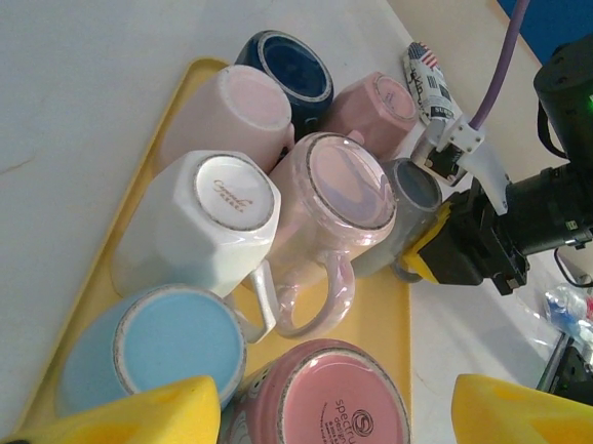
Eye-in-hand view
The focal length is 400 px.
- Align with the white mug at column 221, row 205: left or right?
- Looks like left.
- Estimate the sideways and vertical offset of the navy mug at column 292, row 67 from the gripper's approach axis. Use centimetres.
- Shift 3.4 cm left and 6.1 cm up.
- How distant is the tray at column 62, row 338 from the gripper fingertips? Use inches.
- That's about 8.2 in.
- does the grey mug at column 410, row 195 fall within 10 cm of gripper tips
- No.
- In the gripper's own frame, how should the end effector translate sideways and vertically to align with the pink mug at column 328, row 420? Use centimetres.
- The gripper should go 0.2 cm left and 8.0 cm down.
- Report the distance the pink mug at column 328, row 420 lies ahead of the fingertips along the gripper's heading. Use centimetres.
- 6.2 cm forward.
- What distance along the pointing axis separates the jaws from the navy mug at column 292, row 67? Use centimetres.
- 29.8 cm in the pointing direction.
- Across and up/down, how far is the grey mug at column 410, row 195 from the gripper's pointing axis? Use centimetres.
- Shift 6.2 cm right and 3.1 cm down.
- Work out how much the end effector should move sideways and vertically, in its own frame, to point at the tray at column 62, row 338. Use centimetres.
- To line the gripper up with the tray at column 62, row 338 in its own frame, it should move 15.7 cm left and 7.7 cm down.
